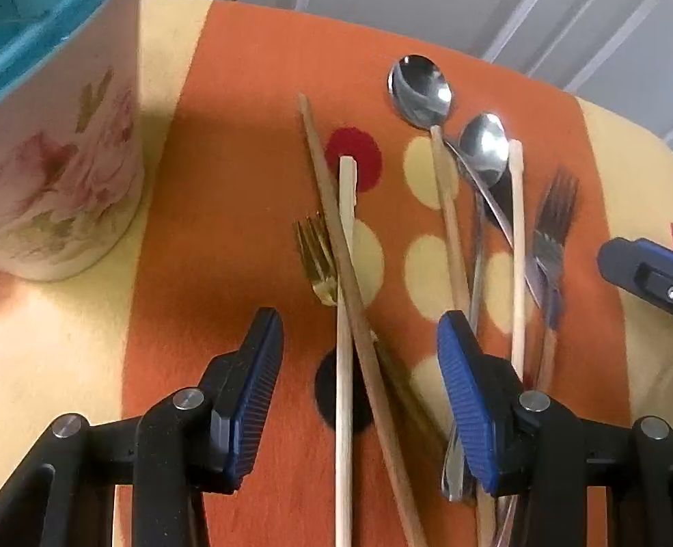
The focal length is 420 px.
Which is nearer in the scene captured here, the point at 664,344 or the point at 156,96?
the point at 156,96

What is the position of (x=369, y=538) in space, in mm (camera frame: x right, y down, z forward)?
(12, 109, 148)

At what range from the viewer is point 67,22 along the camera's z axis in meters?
0.058

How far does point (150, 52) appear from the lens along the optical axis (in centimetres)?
19.0

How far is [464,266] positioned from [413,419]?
7.6 centimetres

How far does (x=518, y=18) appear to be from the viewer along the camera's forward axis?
0.457 meters

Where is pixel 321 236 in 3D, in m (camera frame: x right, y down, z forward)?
(-0.007, -0.016, 0.181)

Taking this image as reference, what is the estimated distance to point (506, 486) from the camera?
2.71 inches

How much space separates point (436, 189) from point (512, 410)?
5.68 inches

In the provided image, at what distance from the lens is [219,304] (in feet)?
0.538

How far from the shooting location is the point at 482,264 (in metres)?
0.193

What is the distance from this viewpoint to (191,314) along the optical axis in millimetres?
160

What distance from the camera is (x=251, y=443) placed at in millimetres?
85

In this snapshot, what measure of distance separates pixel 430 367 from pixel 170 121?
0.541ft

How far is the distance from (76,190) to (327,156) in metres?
0.120

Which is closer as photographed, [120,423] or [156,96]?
[120,423]

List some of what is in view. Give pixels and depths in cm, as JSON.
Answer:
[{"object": "gold fork", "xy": [317, 254], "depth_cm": 18.0}, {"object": "steel fork", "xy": [553, 226], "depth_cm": 21.2}]
